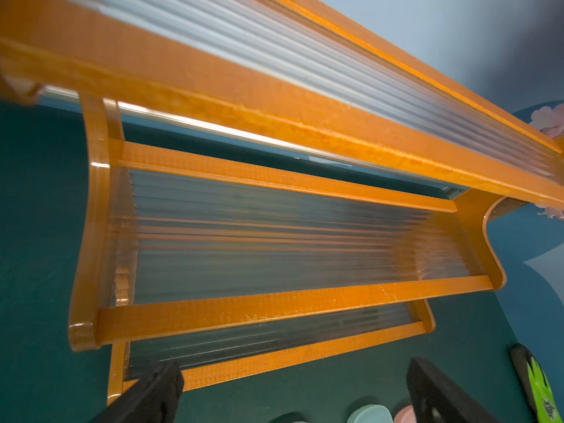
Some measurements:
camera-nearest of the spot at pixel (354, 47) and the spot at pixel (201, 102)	the spot at pixel (201, 102)
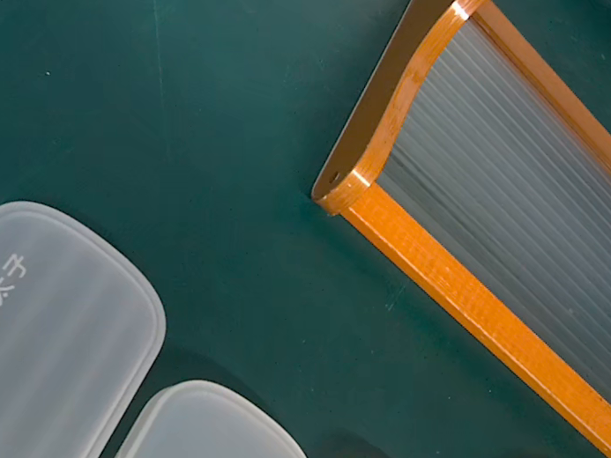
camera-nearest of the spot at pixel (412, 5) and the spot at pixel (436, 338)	the spot at pixel (436, 338)
